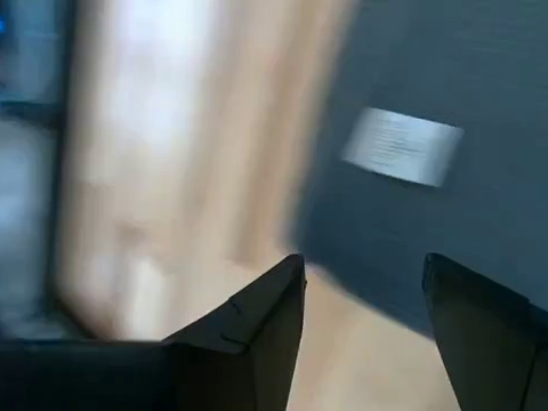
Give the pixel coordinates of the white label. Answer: (x=401, y=145)
